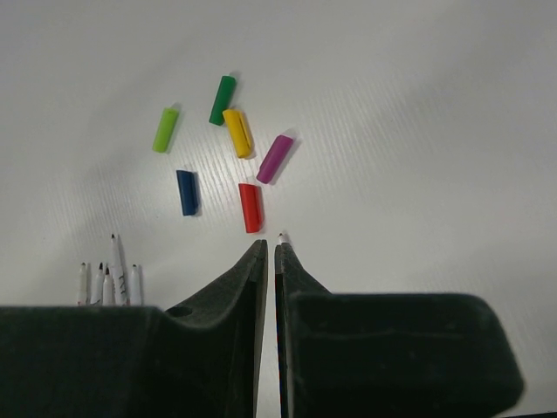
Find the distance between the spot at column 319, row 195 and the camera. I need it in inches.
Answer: 10.5
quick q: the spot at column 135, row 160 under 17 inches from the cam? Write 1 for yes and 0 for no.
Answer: 1
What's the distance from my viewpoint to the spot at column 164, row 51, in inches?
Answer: 12.6
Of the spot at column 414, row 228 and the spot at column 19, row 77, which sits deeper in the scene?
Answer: spot at column 19, row 77
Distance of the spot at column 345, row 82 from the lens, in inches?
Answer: 10.1
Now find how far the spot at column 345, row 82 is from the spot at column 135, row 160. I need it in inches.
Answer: 8.3
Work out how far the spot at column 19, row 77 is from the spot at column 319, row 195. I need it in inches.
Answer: 15.4
